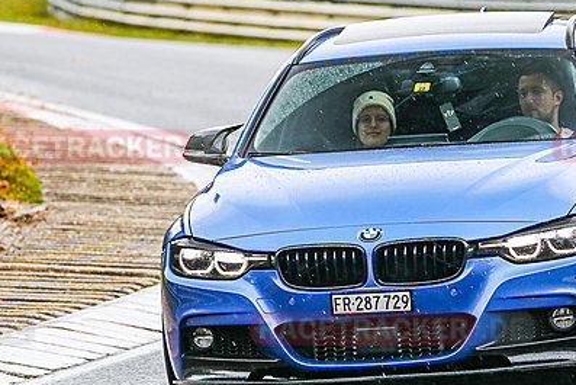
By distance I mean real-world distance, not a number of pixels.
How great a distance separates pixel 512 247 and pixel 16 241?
1140 centimetres

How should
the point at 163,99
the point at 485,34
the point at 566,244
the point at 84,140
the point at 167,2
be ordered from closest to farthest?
the point at 566,244
the point at 485,34
the point at 84,140
the point at 163,99
the point at 167,2

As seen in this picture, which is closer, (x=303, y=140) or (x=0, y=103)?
(x=303, y=140)

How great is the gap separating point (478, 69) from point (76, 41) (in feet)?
135

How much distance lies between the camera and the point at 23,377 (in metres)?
19.2

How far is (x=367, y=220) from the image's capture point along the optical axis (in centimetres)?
1609

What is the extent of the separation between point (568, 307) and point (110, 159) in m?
19.0

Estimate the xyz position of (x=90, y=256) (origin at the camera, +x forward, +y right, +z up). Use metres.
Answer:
(25.69, -1.28, -0.41)

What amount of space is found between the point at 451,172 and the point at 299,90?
7.95 ft

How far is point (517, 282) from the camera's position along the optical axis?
52.0 feet

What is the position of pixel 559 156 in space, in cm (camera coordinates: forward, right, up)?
(1746, 120, 16)

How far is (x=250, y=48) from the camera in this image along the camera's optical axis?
57687 mm

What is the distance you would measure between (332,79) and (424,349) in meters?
3.55

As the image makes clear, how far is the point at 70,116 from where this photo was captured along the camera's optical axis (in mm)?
40949

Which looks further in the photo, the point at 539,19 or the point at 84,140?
the point at 84,140

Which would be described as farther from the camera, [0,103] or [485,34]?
[0,103]

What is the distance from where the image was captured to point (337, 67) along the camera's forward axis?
63.5 feet

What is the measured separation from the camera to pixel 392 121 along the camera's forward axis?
18.5m

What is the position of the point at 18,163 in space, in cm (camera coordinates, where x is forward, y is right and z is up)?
(3332, -227, 24)

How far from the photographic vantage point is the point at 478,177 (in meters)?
16.7

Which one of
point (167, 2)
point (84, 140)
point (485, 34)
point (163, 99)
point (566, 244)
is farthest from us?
point (167, 2)

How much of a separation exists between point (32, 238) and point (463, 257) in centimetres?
1154

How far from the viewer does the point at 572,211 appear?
1624cm
